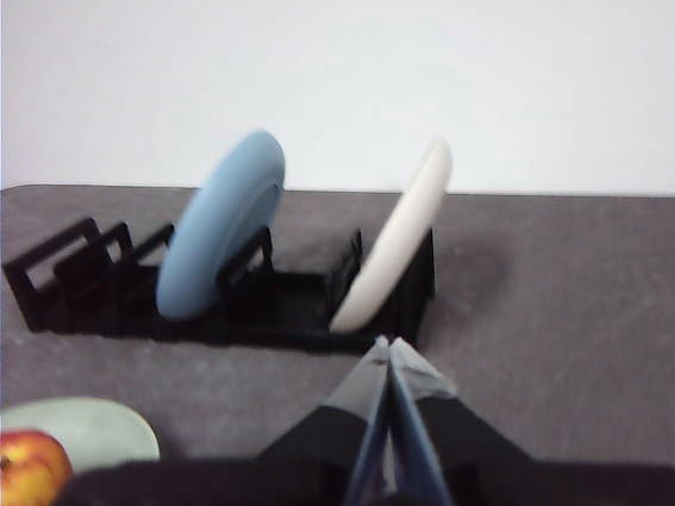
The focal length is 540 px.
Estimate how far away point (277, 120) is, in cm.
82.7
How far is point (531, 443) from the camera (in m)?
0.379
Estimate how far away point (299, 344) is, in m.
0.491
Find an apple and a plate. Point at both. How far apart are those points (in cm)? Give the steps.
Apple: at (36, 466), depth ~ 30.9 cm
Plate: at (236, 201), depth ~ 43.5 cm
Offset across the image ~ 18.2 cm
Depth offset = 43.5 - 30.9 = 12.6 cm
Straight-line distance = sqrt(offset across the image**2 + depth offset**2) = sqrt(18.2**2 + 12.6**2) = 22.1 cm
